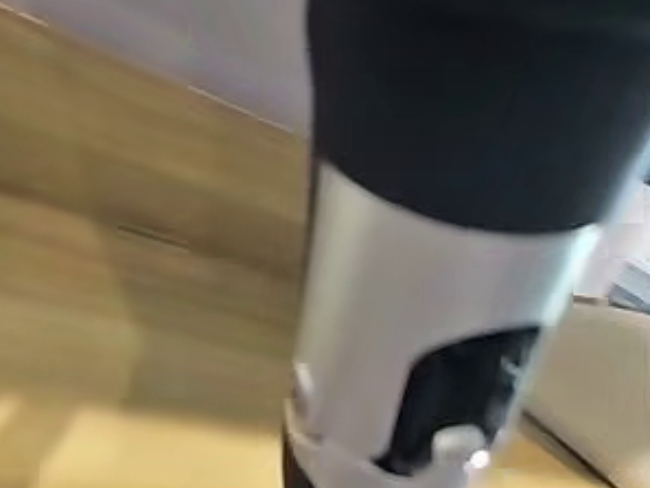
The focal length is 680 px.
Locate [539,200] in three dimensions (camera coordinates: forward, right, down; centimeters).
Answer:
(7.2, 2.1, -0.5)

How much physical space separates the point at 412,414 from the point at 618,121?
42 mm

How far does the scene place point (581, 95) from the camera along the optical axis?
0.065 metres

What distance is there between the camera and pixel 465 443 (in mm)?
93

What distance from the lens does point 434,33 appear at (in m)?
0.063

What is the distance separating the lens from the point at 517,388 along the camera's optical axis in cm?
9.1

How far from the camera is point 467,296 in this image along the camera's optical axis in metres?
0.079

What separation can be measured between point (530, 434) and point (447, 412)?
368 mm

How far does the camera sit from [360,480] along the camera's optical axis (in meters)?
0.098

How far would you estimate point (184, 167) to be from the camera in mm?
374

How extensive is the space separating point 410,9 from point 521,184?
2.1 cm

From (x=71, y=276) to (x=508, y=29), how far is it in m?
0.259

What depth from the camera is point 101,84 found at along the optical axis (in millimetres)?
330

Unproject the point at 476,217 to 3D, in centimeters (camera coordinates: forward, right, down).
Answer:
(7.3, 1.5, -0.3)

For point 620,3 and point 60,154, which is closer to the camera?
point 620,3

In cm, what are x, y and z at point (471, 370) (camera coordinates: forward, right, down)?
(8.5, 1.6, 1.5)

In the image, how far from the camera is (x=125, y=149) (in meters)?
0.351

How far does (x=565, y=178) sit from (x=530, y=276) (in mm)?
12

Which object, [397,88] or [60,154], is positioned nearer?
[397,88]

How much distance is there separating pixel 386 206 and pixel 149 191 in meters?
0.311
